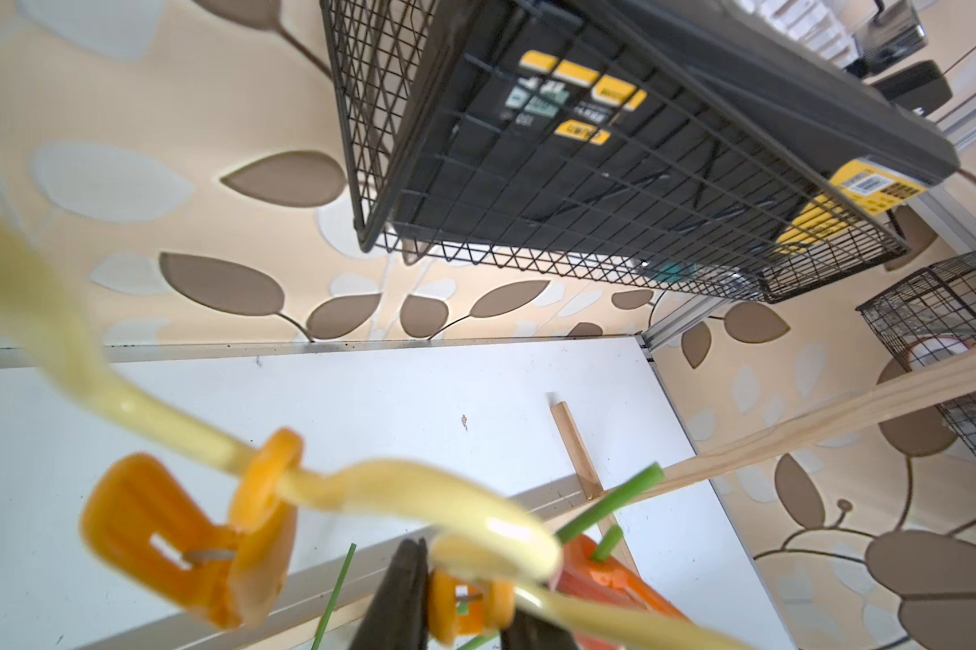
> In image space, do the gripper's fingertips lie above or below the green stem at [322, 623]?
above
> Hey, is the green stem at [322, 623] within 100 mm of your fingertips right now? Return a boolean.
false
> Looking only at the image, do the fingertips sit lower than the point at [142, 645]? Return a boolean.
false
